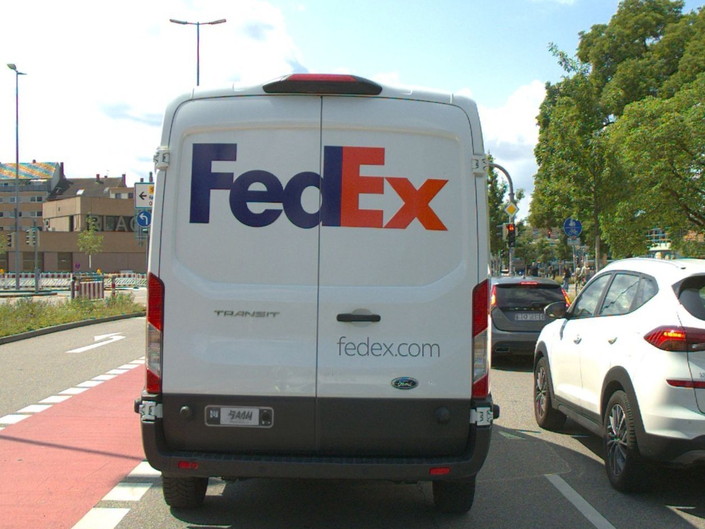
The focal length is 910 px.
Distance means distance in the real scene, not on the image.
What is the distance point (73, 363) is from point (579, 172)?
37.9 feet

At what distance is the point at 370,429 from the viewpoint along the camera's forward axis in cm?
483

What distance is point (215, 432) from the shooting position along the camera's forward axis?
493 centimetres

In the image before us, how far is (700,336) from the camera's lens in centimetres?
590

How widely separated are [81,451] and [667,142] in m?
30.5

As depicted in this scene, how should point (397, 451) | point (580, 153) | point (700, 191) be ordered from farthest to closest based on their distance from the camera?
1. point (700, 191)
2. point (580, 153)
3. point (397, 451)

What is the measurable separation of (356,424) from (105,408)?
19.2 ft

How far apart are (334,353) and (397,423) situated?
484mm

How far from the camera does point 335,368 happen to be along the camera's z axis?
4.86 m

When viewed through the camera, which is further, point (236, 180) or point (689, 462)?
point (689, 462)

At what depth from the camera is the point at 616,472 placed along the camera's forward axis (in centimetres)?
694

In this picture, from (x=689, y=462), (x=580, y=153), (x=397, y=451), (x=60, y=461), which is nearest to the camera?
(x=397, y=451)

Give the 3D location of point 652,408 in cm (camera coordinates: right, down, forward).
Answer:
(202, 93, 612)

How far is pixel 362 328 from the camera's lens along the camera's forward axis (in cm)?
490

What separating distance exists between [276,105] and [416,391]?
1686 mm

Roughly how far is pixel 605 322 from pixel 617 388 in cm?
68

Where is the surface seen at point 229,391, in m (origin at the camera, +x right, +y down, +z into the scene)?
(-0.67, 0.65, 4.90)

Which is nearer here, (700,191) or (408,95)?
(408,95)

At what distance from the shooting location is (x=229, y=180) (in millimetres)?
4969

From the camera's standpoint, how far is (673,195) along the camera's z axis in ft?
107

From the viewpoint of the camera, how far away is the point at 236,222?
4.94 meters

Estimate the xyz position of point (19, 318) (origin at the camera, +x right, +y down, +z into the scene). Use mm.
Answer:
(-7894, 1211, 21483)

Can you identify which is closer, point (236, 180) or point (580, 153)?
point (236, 180)
